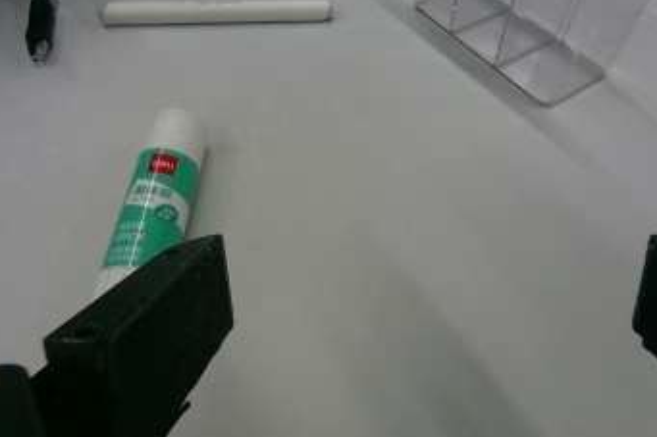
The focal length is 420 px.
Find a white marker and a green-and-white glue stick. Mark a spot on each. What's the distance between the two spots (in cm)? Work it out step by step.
White marker: at (153, 12), depth ≈ 26.0 cm
Green-and-white glue stick: at (153, 218), depth ≈ 16.2 cm
Offset across the image ≈ 14.1 cm
Depth offset = 26.0 - 16.2 = 9.8 cm
Total distance = sqrt(offset across the image^2 + depth offset^2) = sqrt(14.1^2 + 9.8^2) = 17.2 cm
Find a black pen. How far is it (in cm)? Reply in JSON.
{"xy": [39, 31], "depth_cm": 24.7}
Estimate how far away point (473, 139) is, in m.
0.224
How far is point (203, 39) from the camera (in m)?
0.262
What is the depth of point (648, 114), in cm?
23.9
